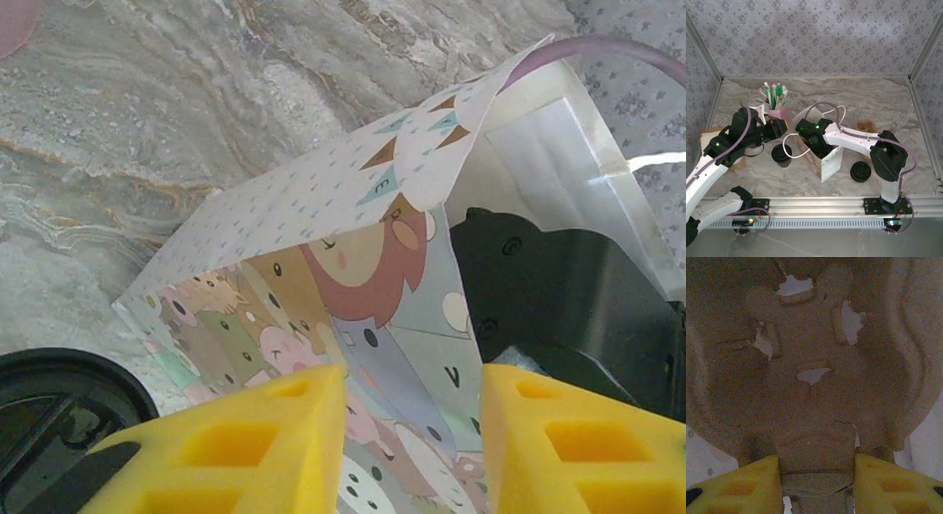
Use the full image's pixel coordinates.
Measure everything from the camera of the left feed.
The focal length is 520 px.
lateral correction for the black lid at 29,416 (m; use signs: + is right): -0.134
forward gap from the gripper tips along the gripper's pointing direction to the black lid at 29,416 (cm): 5.9
